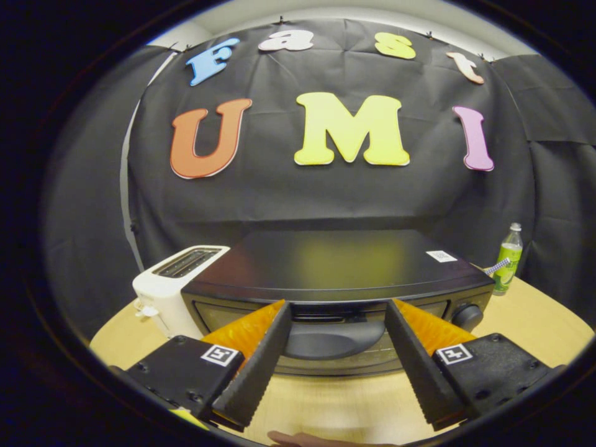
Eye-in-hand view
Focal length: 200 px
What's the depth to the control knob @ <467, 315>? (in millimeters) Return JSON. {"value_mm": 120}
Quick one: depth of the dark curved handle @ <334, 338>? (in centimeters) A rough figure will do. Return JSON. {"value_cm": 12}
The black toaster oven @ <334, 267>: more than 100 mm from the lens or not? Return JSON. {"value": true}
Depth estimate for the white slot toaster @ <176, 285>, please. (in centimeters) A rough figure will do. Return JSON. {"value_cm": 22}
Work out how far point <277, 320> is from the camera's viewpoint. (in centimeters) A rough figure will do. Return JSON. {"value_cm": 11}
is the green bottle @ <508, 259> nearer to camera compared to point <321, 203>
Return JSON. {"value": true}
